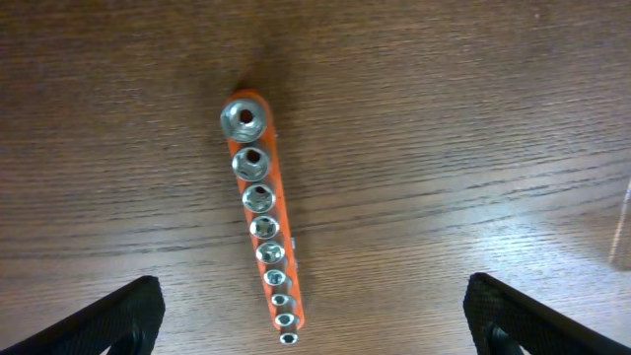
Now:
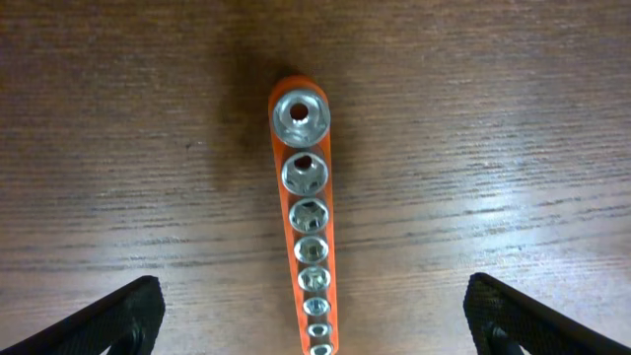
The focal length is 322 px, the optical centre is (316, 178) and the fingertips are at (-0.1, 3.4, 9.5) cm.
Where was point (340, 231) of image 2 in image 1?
[295, 216]
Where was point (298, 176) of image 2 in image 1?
[249, 166]
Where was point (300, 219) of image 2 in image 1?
[253, 202]
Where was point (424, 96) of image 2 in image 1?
[351, 99]
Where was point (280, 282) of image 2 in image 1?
[250, 262]
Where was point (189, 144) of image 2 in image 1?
[167, 147]
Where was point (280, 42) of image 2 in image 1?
[231, 63]
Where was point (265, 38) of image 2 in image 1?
[219, 61]
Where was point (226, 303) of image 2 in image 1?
[206, 283]
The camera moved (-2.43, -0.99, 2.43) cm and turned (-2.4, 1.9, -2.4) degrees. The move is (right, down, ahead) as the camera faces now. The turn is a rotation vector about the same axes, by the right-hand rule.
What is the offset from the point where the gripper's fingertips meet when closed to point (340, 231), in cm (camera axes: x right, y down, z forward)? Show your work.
In image 1: (295, 216)
Lens distortion: small
Without the rotation = (295, 216) rotated by (2.4, -1.9, 2.4) degrees = (283, 201)
Disparity in x = 283 - 340 = -57 px
Pixels from centre = 283 - 316 = -33 px
Depth = (focal length * move right - pixels from centre * move ahead) / disparity = (322 * (-2.43) - (-33) * 2.43) / (-57) = (-782.46 - (-80.19)) / (-57) = -702.27 / (-57) = 12.3 cm
Right of the camera = (x - centre x) * depth / focal length = (340 - 316) * 12.3 / 322 = 0.9 cm
Down from the camera = (y - centre y) * depth / focal length = (231 - 178) * 12.3 / 322 = 2.0 cm
From the fingertips = (right, down, depth) - fingertips = (0.9, 2.0, 12.3) - (-0.1, 3.4, 9.5) = (1.0, -1.4, 2.8) cm
Would closing now pinch that exact spot? no
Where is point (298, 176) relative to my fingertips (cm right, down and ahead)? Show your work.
In image 1: (249, 166)
Lens distortion: small
Without the rotation = (249, 166) rotated by (2.4, -1.9, 2.4) degrees = (238, 149)
Disparity in x = 238 - 298 = -60 px
Pixels from centre = 238 - 316 = -78 px
Depth = (focal length * move right - pixels from centre * move ahead) / disparity = (322 * (-2.43) - (-78) * 2.43) / (-60) = (-782.46 - (-189.54)) / (-60) = -592.92 / (-60) = 9.9 cm
Right of the camera = (x - centre x) * depth / focal length = (298 - 316) * 9.9 / 322 = -0.6 cm
Down from the camera = (y - centre y) * depth / focal length = (176 - 178) * 9.9 / 322 = -0.1 cm
From the fingertips = (right, down, depth) - fingertips = (-0.6, -0.1, 9.9) - (-0.1, 3.4, 9.5) = (-0.5, -3.5, 0.4) cm
Would closing now pinch that exact spot? no
